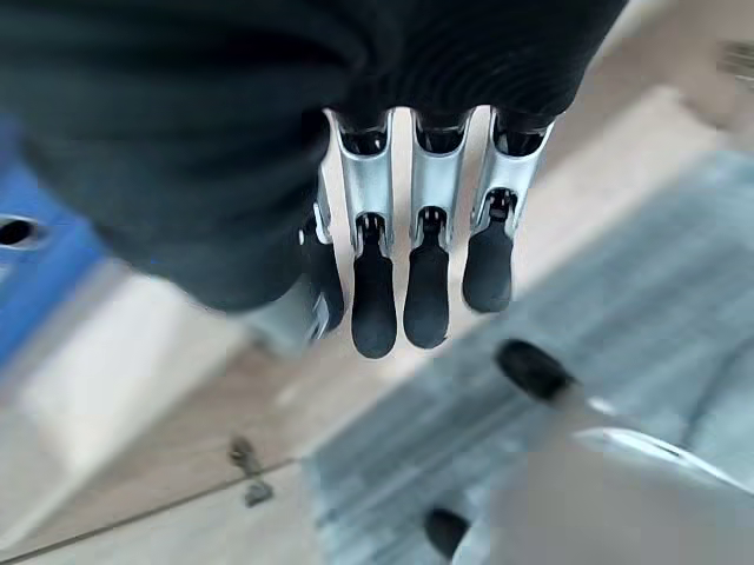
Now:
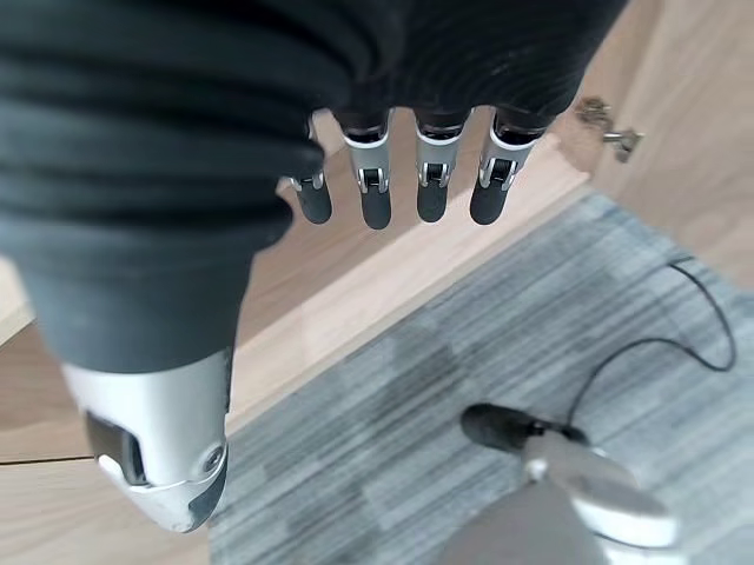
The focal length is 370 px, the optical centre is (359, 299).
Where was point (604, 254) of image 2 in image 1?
[737, 222]
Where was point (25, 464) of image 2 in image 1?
[153, 516]
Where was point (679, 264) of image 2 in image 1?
out of view
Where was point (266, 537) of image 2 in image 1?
[371, 541]
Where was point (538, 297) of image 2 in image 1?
[654, 278]
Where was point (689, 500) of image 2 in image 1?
out of view
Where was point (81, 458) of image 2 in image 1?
[199, 496]
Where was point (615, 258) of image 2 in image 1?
[750, 225]
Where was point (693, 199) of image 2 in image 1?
out of view
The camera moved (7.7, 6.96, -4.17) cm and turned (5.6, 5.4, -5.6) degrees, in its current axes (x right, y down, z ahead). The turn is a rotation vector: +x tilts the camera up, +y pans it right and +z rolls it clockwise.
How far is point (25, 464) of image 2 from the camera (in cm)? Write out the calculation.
Match in image 1: (153, 516)
Lens distortion: small
With the camera's turn undone = (153, 516) rotated by (-5.6, -5.4, 5.6) degrees = (63, 558)
Shift in y = 558 - 464 = 94 px
Pixels from centre = 558 - 299 = 259 px
Depth = (focal length * move down - pixels from centre * move ahead) / shift = (370 * 6.96 - 259 * (-4.17)) / 94 = (2575.2 - (-1080.03)) / 94 = 3655.23 / 94 = 38.9 cm
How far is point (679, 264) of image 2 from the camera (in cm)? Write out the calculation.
Match in image 1: out of view, so can't triangulate
Depth ~ 59.5 cm
